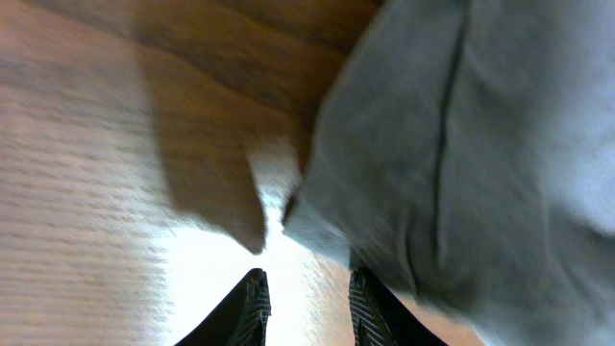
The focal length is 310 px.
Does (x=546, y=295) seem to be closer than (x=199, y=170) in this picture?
No

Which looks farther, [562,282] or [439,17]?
[562,282]

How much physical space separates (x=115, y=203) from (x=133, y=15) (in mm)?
49

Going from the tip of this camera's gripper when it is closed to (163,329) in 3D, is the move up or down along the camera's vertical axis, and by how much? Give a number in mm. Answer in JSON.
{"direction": "down", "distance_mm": 21}

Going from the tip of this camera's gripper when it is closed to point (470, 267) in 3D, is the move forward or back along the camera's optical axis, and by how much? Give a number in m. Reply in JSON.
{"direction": "forward", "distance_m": 0.020}

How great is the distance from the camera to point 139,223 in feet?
0.296

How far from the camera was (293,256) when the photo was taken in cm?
10.6

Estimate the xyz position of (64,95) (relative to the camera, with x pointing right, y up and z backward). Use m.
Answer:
(-0.058, 0.019, -0.073)

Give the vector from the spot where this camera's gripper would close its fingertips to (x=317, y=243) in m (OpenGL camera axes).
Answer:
(0.003, 0.010, -0.010)

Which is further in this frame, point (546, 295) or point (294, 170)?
point (546, 295)

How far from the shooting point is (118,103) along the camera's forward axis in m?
0.076

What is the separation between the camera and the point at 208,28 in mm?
73

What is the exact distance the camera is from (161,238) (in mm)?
94

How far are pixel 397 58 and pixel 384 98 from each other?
0.037ft

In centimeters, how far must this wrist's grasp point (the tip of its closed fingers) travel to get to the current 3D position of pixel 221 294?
3.3

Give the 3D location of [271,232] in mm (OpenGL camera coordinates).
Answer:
(-12, -19, -100)

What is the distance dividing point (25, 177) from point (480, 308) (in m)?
0.159

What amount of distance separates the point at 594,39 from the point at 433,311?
0.354 ft

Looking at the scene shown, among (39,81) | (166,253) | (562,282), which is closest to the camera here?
(39,81)

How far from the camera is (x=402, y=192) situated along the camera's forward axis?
0.330 ft

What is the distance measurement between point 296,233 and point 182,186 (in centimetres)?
3.8

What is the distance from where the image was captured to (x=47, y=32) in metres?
0.068

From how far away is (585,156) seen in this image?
105 mm

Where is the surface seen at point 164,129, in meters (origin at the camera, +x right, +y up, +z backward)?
(-0.038, 0.012, -0.081)

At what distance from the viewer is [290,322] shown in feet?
0.391

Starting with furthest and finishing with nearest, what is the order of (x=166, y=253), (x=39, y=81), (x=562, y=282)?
1. (x=562, y=282)
2. (x=166, y=253)
3. (x=39, y=81)

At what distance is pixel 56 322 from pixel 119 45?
9.0 cm
